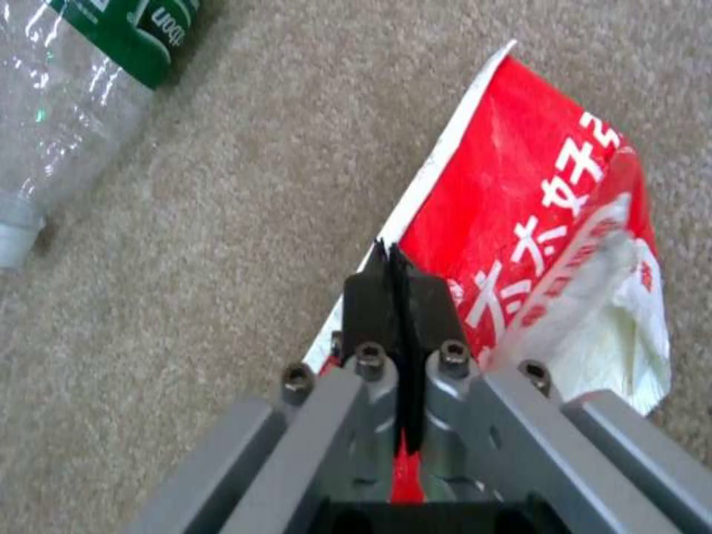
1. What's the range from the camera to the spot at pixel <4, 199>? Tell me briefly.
The spot at pixel <4, 199> sits 16.3 cm from the camera.
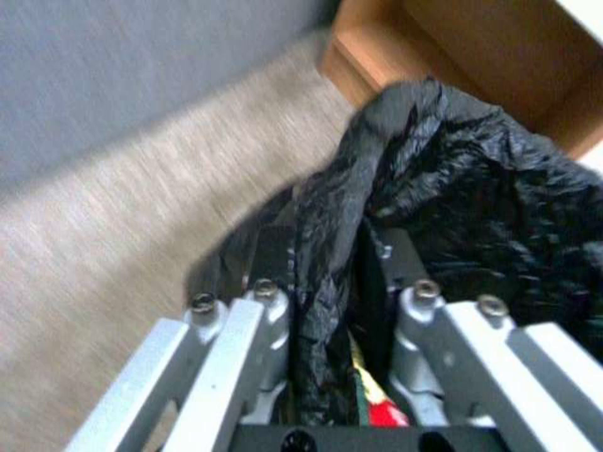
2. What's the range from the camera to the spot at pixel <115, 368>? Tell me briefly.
The spot at pixel <115, 368> sits 30.0 cm from the camera.
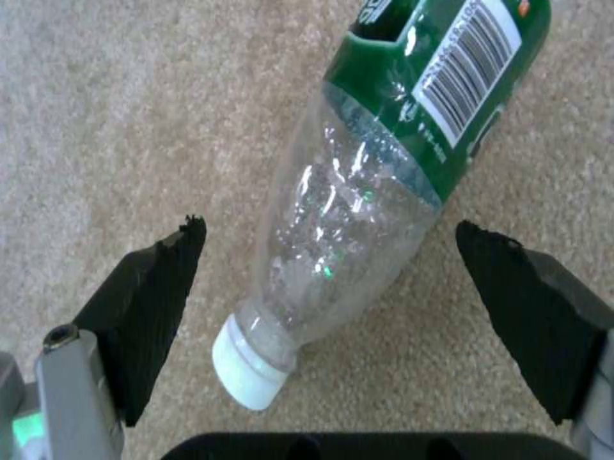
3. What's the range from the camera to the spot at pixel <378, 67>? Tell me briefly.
The spot at pixel <378, 67> sits 10.1 cm from the camera.
